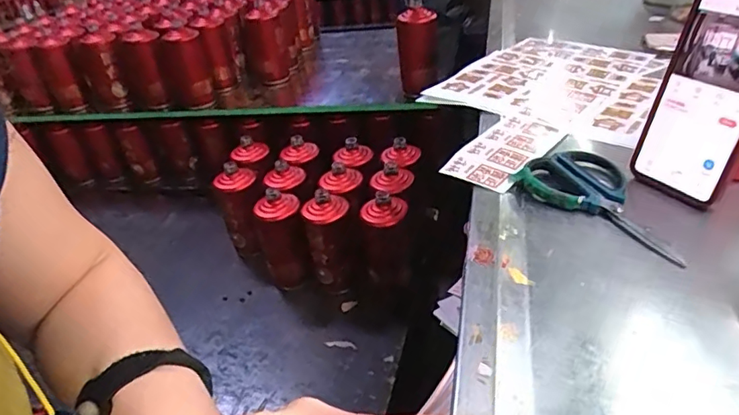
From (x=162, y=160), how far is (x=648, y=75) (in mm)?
1150

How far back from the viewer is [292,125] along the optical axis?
1.282 meters

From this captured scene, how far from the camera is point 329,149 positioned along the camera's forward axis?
1242mm

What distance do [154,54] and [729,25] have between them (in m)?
1.193

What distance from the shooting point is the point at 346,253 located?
0.906 meters

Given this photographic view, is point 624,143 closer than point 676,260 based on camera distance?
No

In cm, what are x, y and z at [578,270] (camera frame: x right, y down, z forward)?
(15.7, 4.8, 39.9)

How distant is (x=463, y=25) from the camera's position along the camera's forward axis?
152.6 cm

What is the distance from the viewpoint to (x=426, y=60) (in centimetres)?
112.2

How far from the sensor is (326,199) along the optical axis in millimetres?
899

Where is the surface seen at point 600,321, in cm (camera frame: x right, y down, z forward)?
(15.3, 7.6, 35.3)

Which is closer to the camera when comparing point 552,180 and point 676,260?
point 676,260

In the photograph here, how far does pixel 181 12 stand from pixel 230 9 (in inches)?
5.62

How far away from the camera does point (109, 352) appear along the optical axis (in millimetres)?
288

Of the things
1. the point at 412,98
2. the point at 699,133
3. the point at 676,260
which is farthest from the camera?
the point at 412,98

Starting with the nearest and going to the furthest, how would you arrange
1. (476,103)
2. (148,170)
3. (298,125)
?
1. (476,103)
2. (298,125)
3. (148,170)

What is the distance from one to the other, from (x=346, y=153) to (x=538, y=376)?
29.99 inches

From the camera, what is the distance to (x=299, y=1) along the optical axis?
1.486m

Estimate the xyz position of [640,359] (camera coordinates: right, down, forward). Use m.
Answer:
(0.164, 0.092, 0.322)

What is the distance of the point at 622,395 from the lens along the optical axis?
11.98 inches

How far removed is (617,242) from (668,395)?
14.3 centimetres

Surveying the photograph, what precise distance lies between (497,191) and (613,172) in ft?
0.358

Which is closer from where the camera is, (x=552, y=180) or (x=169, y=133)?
(x=552, y=180)
